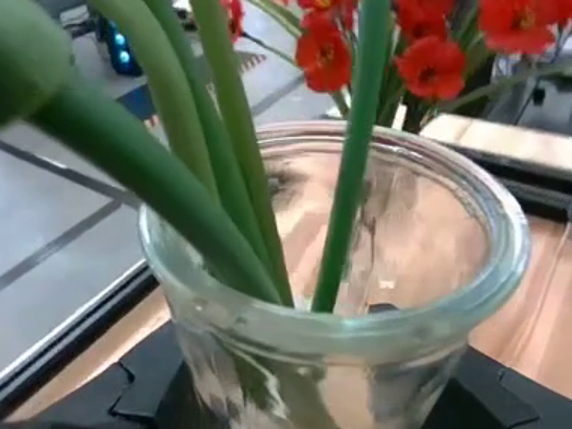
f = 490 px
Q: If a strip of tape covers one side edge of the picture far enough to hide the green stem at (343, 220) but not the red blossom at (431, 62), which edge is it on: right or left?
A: left
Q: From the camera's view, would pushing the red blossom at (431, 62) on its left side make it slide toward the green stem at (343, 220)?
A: no
